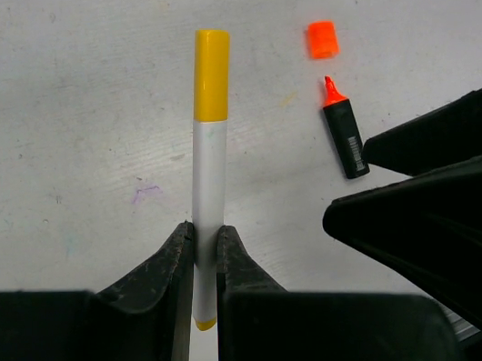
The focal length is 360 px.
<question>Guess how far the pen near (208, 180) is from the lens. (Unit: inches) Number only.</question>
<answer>5.2</answer>
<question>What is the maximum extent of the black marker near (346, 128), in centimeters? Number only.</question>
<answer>10.0</answer>
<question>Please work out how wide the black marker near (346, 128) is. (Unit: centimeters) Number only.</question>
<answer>2.6</answer>
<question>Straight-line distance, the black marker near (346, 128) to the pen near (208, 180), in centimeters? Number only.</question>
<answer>24.2</answer>
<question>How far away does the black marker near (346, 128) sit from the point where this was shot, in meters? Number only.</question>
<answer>0.333</answer>
